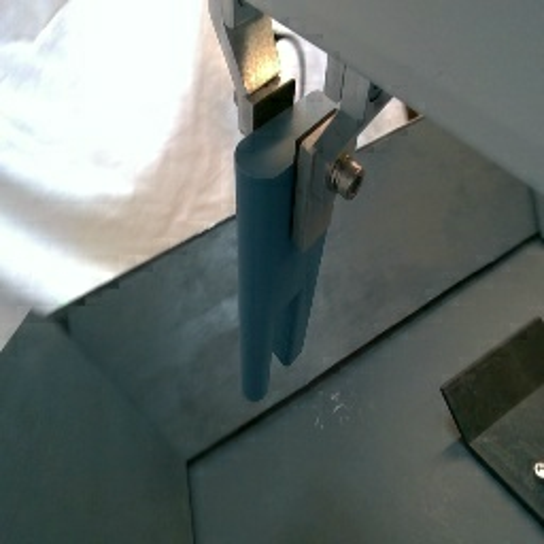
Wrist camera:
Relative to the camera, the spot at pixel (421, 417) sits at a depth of 13.0 inches.
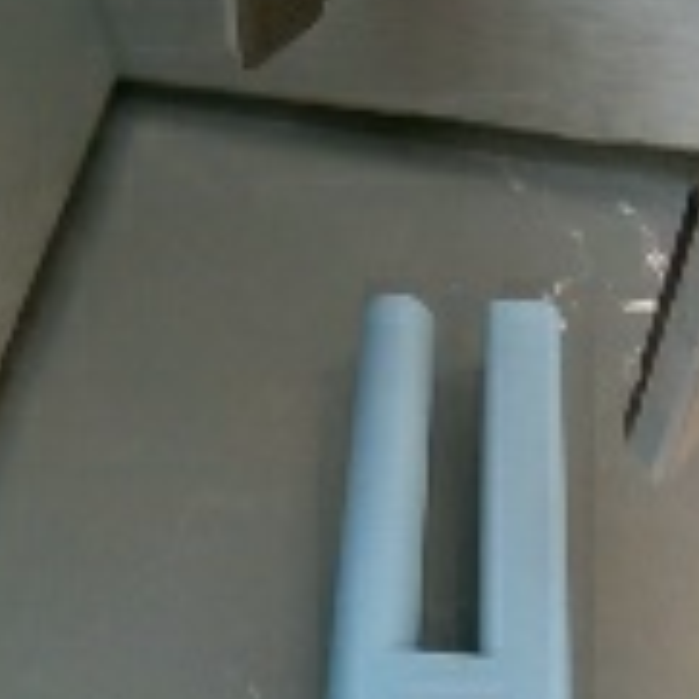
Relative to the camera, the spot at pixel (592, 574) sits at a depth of 8.6 inches.
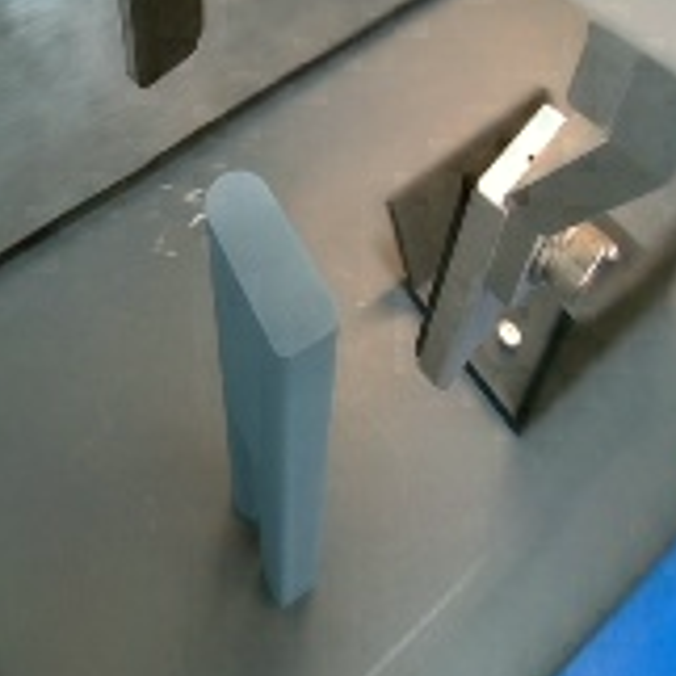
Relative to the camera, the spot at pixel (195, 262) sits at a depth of 14.5 inches.
